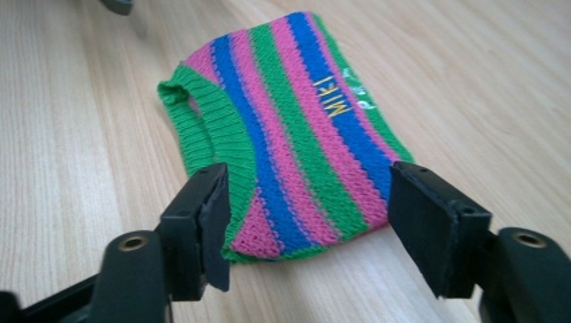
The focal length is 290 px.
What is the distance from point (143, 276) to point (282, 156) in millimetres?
117

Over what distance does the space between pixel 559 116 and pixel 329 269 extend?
9.41 inches

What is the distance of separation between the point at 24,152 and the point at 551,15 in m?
0.50

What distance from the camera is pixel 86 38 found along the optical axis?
22.5 centimetres

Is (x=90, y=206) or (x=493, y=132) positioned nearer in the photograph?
(x=90, y=206)

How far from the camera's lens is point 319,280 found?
0.15 metres

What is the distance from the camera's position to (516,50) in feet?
0.92

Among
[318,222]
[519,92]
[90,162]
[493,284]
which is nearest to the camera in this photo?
[493,284]

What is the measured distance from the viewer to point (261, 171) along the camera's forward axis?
16.3cm

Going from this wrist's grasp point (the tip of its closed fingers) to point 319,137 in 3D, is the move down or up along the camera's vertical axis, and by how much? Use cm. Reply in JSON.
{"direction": "up", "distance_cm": 2.3}

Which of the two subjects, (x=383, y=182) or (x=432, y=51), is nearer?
(x=383, y=182)

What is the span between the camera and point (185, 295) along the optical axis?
72 mm

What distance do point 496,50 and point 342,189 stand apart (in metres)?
0.24

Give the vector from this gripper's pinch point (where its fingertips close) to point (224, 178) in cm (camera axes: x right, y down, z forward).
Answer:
(-2.8, -0.3, -1.9)

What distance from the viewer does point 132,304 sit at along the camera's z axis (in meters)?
0.05

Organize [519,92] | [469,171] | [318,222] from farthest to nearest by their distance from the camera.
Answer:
[519,92]
[469,171]
[318,222]

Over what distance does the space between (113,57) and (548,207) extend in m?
0.32

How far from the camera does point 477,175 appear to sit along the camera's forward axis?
200mm

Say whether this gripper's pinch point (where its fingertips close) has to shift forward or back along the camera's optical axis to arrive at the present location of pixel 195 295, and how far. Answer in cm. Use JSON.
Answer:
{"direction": "back", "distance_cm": 4.0}

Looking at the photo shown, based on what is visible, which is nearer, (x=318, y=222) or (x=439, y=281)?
(x=439, y=281)

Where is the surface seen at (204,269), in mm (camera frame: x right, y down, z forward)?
(-20, 27, 73)

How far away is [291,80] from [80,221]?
14.8cm

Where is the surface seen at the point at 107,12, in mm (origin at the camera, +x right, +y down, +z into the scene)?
(-148, -125, 242)

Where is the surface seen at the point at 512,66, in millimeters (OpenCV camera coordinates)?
(210, -88, 267)

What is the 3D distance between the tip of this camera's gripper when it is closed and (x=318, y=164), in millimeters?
54

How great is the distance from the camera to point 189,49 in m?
0.23

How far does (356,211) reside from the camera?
15.4 cm
